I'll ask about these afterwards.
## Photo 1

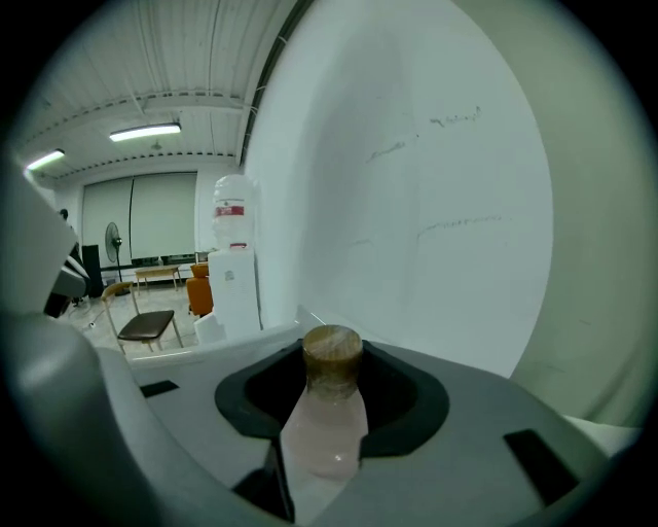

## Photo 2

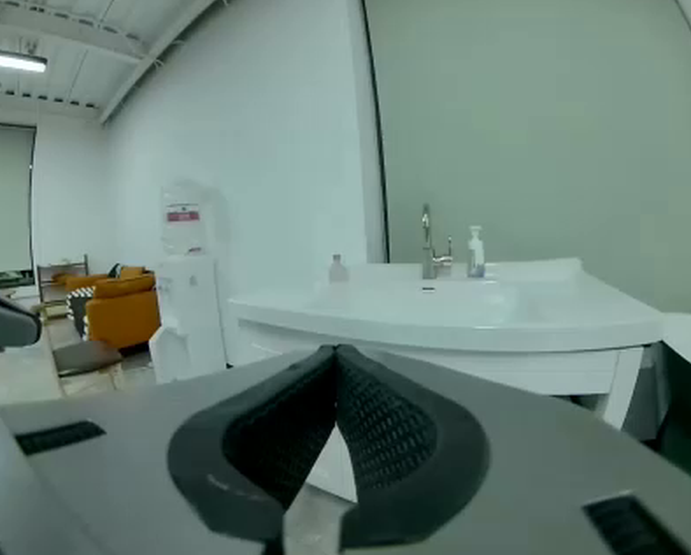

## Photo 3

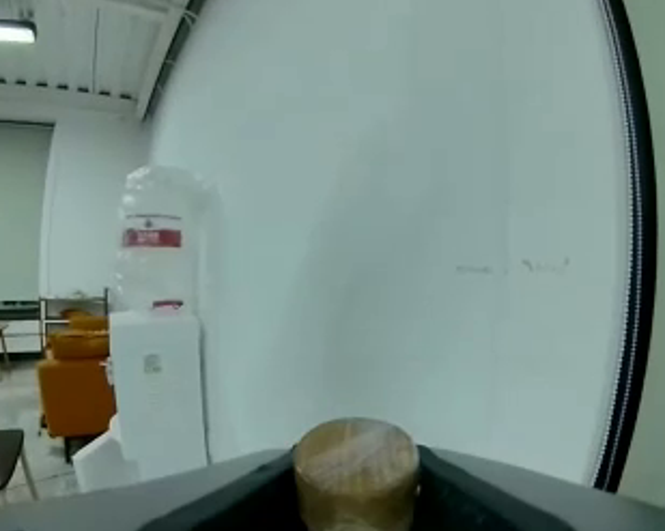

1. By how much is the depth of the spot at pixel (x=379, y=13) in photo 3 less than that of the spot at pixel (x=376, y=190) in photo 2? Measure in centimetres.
69.8 centimeters.
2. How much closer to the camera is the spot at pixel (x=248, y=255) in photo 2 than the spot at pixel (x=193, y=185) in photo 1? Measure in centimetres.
93.9 centimeters.
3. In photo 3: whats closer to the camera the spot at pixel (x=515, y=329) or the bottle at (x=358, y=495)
The bottle at (x=358, y=495).
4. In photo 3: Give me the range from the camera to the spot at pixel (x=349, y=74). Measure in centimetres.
Approximately 48.2 centimeters.
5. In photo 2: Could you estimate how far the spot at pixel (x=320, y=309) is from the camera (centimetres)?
Approximately 70.2 centimeters.
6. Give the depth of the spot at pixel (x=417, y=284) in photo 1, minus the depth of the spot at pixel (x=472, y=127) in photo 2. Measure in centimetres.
-79.2 centimeters.
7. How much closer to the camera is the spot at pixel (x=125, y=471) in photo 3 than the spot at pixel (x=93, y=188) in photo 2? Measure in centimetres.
178.6 centimeters.
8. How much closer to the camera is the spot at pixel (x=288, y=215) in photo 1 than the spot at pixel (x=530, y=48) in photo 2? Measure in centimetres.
32.8 centimeters.
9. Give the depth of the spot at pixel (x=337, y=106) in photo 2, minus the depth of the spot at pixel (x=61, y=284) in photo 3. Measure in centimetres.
-200.7 centimeters.
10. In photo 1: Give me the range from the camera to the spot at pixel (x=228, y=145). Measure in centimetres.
Approximately 237.6 centimeters.
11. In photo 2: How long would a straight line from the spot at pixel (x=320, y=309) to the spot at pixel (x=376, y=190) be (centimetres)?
Approximately 66.8 centimeters.
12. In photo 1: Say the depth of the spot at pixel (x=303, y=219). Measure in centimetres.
Approximately 29.6 centimeters.
